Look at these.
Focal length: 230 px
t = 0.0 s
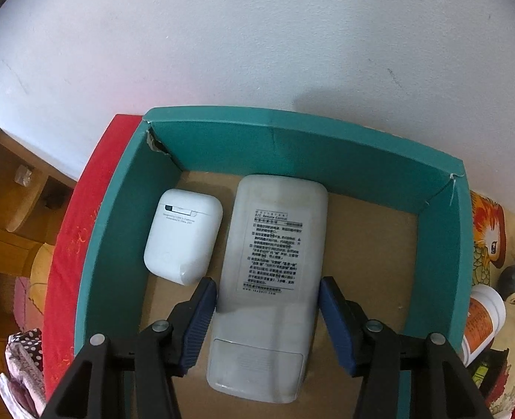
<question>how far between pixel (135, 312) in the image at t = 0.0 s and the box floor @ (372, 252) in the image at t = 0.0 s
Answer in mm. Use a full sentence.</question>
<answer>The distance separating pixel (135, 312) in the image at t = 0.0 s and the box floor @ (372, 252) in the image at t = 0.0 s is roughly 147 millimeters.</answer>
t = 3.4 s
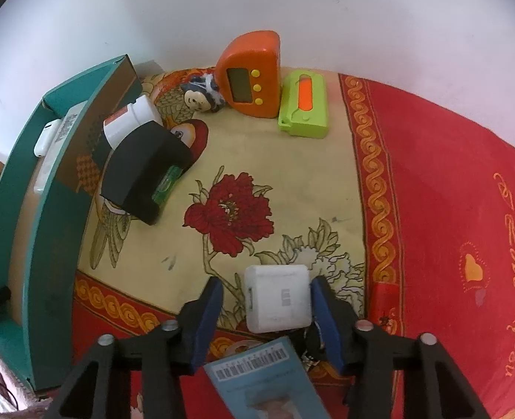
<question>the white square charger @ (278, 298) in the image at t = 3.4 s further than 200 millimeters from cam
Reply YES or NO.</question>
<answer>NO</answer>
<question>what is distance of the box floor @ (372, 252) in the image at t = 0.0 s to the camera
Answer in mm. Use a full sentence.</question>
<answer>Measured from the camera, the box floor @ (372, 252) in the image at t = 0.0 s is 111 millimeters away.</answer>
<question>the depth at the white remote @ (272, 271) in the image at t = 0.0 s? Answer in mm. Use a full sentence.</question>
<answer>The white remote @ (272, 271) in the image at t = 0.0 s is at a depth of 101 millimeters.</answer>
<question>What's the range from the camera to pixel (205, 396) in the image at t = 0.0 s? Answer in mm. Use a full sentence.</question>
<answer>Measured from the camera, pixel (205, 396) in the image at t = 0.0 s is 97 millimeters away.</answer>
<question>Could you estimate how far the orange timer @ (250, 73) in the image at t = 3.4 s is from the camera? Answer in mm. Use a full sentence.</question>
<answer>Looking through the camera, the orange timer @ (250, 73) in the image at t = 3.4 s is about 138 millimeters away.</answer>
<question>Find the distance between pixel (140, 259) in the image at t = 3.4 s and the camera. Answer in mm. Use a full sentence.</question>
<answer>The distance from the camera to pixel (140, 259) in the image at t = 3.4 s is 144 millimeters.</answer>
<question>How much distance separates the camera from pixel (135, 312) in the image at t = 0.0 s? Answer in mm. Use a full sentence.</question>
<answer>The depth at pixel (135, 312) in the image at t = 0.0 s is 119 millimeters.</answer>
